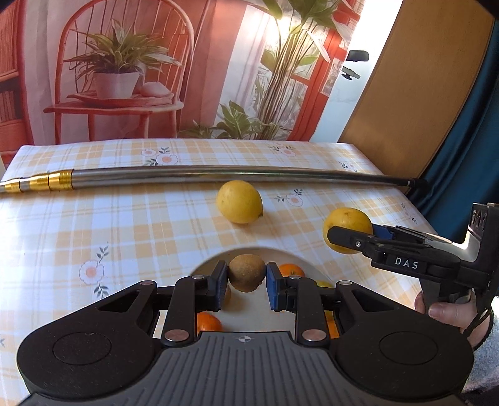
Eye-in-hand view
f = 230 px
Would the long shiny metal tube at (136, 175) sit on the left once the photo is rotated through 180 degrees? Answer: no
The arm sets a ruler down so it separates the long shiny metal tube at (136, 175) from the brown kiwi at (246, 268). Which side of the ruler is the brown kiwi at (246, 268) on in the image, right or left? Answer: right
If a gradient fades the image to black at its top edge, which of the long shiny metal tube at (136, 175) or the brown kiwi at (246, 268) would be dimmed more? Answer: the long shiny metal tube
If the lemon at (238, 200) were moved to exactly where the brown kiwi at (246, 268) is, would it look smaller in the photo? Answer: no
